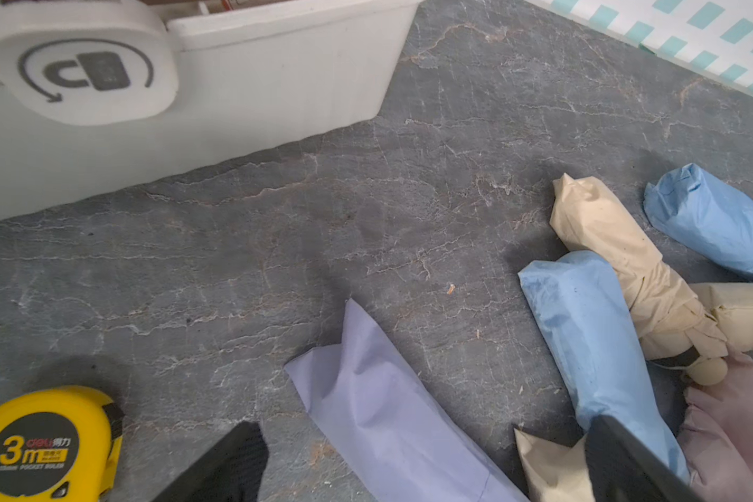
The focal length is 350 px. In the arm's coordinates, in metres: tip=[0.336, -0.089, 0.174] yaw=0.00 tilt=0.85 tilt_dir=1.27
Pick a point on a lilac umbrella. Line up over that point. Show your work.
Lilac umbrella: at (403, 445)
Where the gripper would land: (357, 409)
Offset right in the image ≈ 0.026 m
Offset up in the image ≈ -0.017 m
Image right, in the arm's axes = (cos(yaw), sin(yaw)) = (cos(0.00), sin(0.00)) = (1.000, 0.000)
Image up, in the arm's axes = (-sin(yaw), cos(yaw)) = (0.000, 1.000)
Move = offset right * image right + offset up * image up = 0.026 * (1.000, 0.000) + (-0.017) * (0.000, 1.000) = (0.026, -0.017) m
New position = tip + move = (0.336, -0.089) + (0.026, -0.017) = (0.362, -0.106) m
Distance to move = sqrt(0.026^2 + (-0.017)^2) = 0.031 m
Lined up before moving (within 0.02 m)? 0.031 >= 0.02, so no
